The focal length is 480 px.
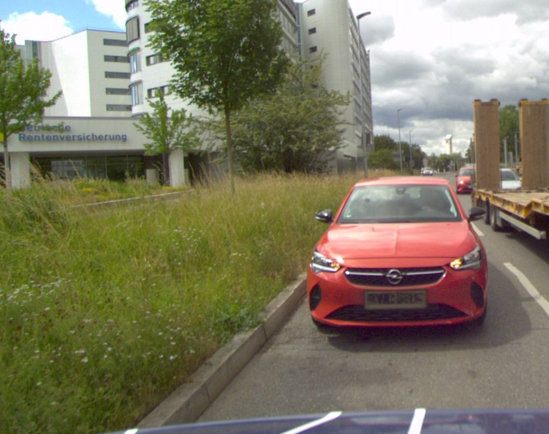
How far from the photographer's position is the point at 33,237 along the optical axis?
25.4 feet

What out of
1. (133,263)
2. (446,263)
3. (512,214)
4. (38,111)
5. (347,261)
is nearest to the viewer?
(446,263)

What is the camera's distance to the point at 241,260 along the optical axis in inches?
252

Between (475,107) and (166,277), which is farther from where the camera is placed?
(475,107)

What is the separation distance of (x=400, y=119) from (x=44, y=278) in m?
51.8

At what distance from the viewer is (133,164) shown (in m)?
47.9

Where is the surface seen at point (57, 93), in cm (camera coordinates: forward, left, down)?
(1970, 714, -444)

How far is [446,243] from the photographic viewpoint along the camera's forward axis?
14.8ft

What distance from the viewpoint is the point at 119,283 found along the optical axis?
564cm

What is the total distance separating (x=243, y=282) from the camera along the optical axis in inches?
228

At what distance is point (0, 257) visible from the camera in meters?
6.38

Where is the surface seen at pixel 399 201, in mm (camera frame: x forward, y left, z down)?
(5392, -1437, -158)

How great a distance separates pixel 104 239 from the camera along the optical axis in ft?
25.7

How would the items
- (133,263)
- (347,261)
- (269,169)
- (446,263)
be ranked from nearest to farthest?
(446,263) < (347,261) < (133,263) < (269,169)

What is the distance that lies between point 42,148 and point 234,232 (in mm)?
34955

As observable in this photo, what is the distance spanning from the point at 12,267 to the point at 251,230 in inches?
110

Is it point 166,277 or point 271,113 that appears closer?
point 166,277

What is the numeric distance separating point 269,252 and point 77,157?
141ft

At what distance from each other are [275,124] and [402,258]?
66.3 ft

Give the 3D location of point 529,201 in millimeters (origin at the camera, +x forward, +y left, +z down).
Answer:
(9058, -5274, -265)

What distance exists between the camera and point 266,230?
729cm

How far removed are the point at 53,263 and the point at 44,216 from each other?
1.69 m

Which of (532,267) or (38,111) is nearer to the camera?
(532,267)
